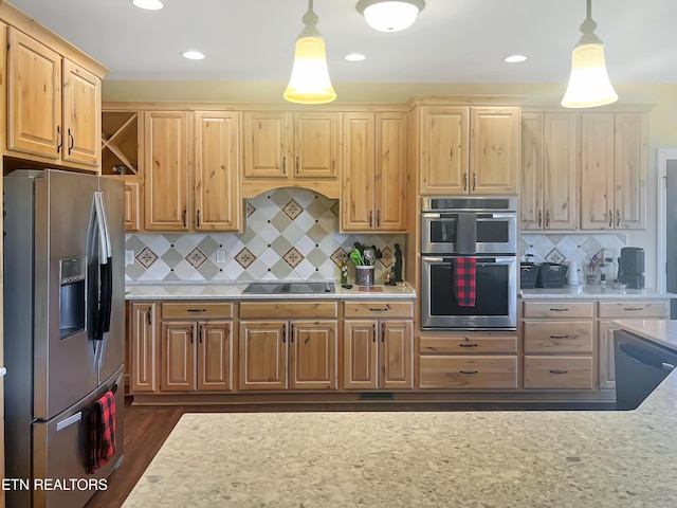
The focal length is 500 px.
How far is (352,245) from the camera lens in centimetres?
446

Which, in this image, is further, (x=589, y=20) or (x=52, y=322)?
(x=52, y=322)

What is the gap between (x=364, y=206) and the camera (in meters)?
4.11

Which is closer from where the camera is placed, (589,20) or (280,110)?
(589,20)

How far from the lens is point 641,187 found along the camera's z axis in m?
4.11

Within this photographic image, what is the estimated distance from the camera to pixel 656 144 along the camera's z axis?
4.37 m

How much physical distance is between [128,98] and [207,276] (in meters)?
1.66

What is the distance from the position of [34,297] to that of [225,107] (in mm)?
2444

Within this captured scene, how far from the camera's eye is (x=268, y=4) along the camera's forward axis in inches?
111

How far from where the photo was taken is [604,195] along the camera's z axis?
4.12 meters

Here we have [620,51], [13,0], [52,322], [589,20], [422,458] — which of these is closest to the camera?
[422,458]

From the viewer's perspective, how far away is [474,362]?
3.88m

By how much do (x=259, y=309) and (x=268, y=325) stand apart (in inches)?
5.5

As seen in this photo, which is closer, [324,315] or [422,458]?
[422,458]

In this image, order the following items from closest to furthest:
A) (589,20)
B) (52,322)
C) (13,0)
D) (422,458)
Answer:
1. (422,458)
2. (589,20)
3. (52,322)
4. (13,0)

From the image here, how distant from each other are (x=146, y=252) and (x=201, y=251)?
48 cm

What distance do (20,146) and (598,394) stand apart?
4.19 m

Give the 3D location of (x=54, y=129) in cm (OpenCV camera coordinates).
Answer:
(-135, -59, 237)

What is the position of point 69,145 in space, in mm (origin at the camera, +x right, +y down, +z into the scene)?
(-1353, -545, 2498)

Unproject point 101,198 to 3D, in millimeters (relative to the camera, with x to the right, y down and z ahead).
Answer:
(-1190, -278, 2490)

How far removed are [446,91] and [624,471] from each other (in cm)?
379

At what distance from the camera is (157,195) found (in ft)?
13.3

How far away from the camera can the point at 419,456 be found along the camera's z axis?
3.52 ft
